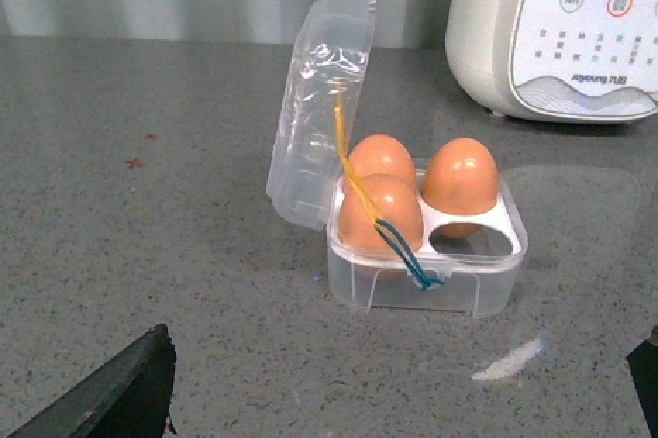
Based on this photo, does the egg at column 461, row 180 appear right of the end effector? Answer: Yes
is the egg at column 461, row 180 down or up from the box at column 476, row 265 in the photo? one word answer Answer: Up
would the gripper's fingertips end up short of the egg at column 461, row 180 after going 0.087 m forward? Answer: Yes
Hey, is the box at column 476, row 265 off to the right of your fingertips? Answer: Yes
